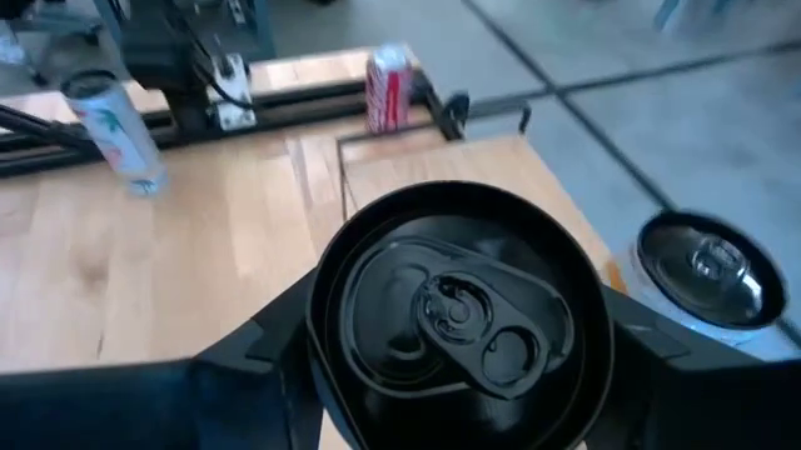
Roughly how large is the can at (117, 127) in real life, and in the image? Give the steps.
Actual span ≈ 15.7 cm
Edge pixels: (80, 73), (159, 188)
Span in pixels = √((159 − 80)² + (188 − 73)²) = 140 px
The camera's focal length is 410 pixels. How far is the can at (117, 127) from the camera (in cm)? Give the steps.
Distance from the camera = focal length × actual span ÷ span in pixels = 410 × 15.7 ÷ 140 = 46.0 cm
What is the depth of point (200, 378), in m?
0.045
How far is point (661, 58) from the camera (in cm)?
230.9
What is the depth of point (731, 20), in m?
2.647
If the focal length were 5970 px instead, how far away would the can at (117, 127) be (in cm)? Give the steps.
Distance from the camera = focal length × actual span ÷ span in pixels = 5970 × 15.7 ÷ 140 = 669.5 cm
